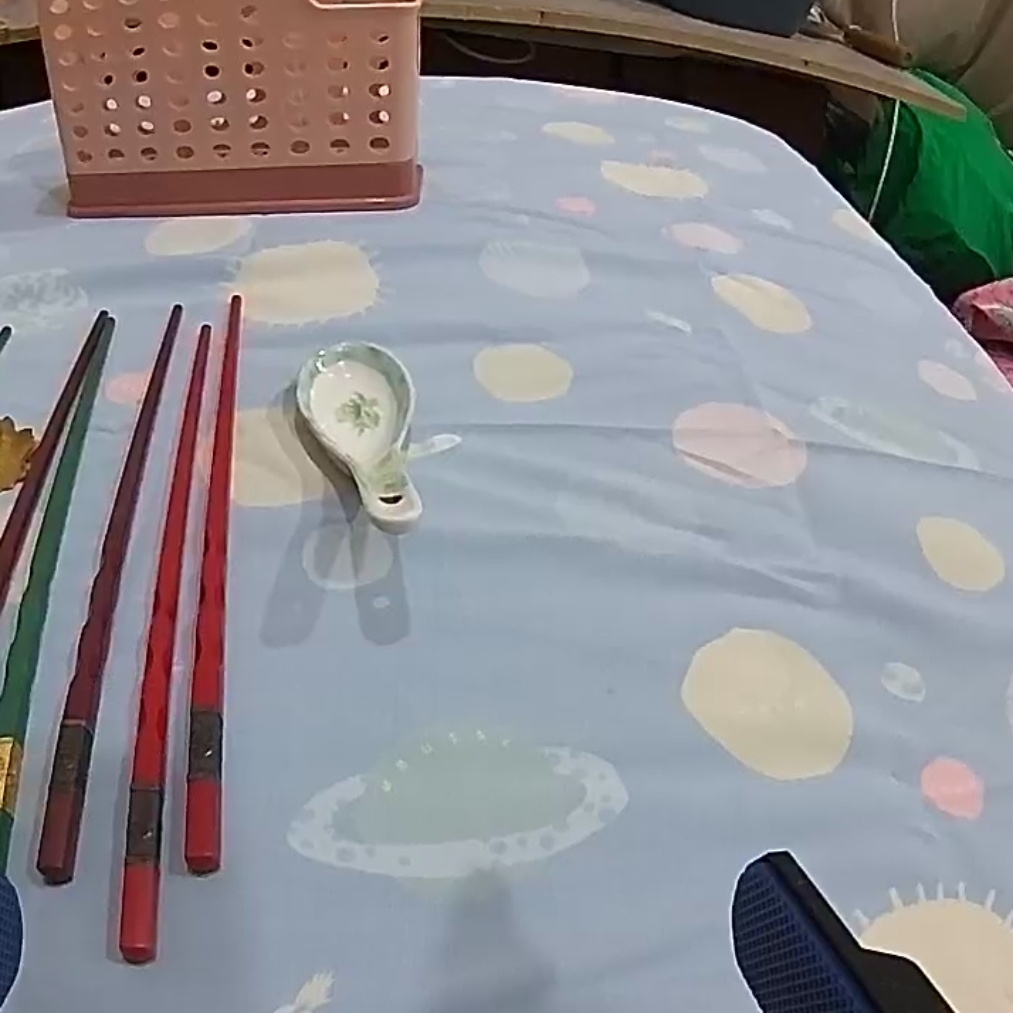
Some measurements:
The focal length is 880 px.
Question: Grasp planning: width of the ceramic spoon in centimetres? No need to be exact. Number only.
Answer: 3

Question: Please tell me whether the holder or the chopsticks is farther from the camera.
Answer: holder

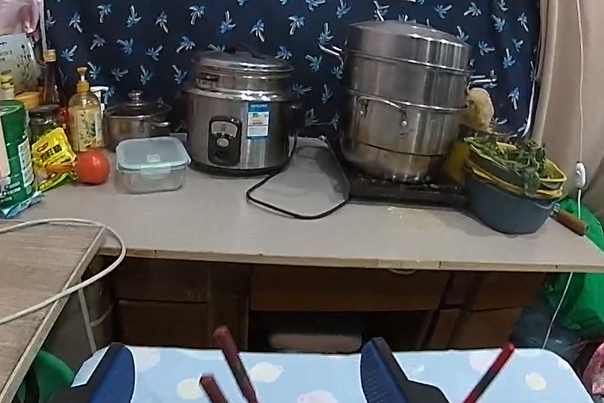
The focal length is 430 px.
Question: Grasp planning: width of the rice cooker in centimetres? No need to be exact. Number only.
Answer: 23

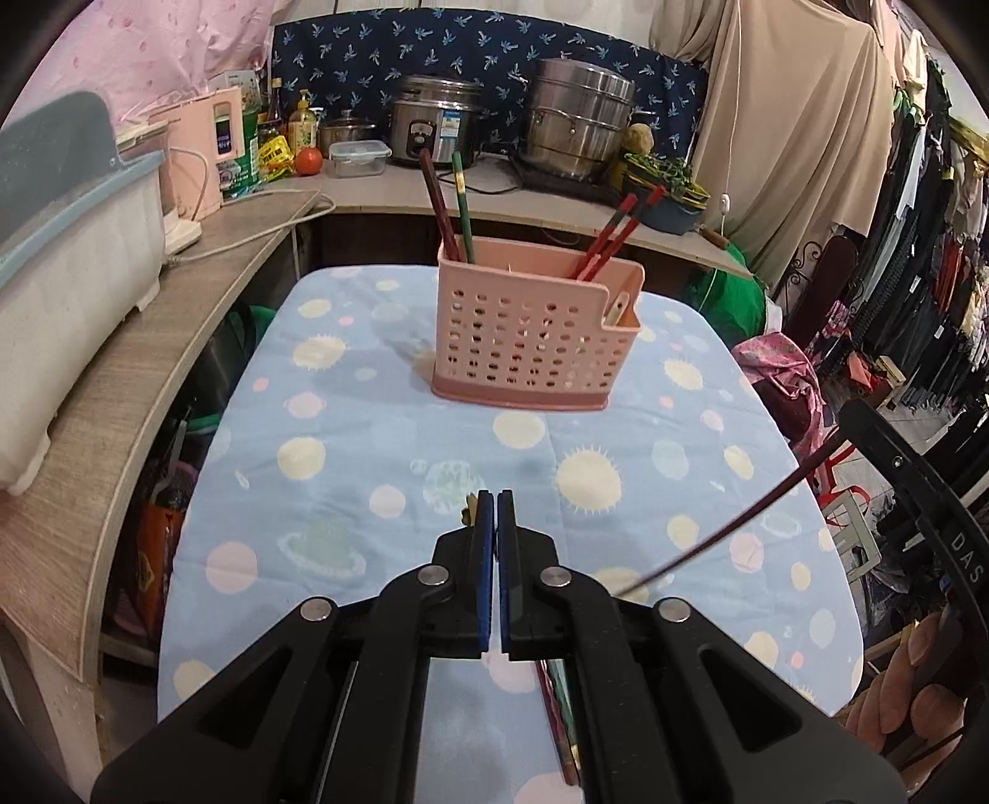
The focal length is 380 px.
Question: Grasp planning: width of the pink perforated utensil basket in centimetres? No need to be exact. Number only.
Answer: 18

